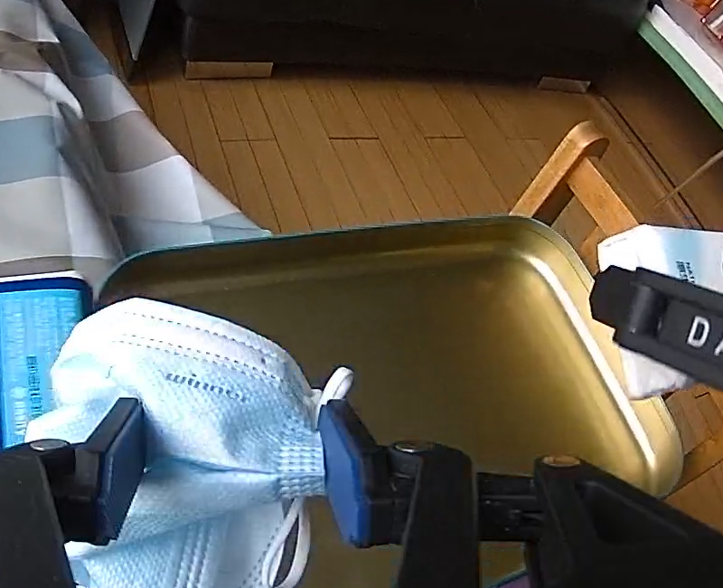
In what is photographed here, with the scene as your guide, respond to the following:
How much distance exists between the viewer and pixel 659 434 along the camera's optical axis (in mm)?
365

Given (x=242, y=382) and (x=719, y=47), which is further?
(x=719, y=47)

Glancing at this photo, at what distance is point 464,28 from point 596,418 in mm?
913

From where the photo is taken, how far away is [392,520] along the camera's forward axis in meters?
0.10

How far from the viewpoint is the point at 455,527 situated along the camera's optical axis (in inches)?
3.22

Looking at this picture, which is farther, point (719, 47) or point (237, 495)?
point (719, 47)

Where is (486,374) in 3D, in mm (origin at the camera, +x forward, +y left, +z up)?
(381, -72, -46)

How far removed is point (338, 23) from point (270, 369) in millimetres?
998

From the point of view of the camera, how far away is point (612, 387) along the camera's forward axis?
0.39 metres

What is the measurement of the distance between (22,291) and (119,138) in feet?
1.00

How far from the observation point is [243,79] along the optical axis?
109.0cm

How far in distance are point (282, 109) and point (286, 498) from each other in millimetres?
1004

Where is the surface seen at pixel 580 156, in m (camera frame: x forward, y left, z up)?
(0.417, -0.145, 0.086)

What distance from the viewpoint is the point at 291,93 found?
1106mm

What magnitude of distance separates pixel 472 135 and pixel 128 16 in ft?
2.08

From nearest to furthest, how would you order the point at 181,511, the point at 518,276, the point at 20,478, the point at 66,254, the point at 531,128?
the point at 20,478
the point at 181,511
the point at 66,254
the point at 518,276
the point at 531,128

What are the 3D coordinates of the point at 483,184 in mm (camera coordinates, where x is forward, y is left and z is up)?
(1116, -208, 181)

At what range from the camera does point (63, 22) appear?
56.2cm

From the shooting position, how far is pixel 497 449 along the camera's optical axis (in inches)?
13.89

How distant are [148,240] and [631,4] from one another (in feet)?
3.79

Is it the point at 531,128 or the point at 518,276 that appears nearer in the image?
the point at 518,276

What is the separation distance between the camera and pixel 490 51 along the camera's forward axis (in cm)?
121.0

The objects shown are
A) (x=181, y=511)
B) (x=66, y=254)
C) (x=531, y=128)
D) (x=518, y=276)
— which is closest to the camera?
(x=181, y=511)
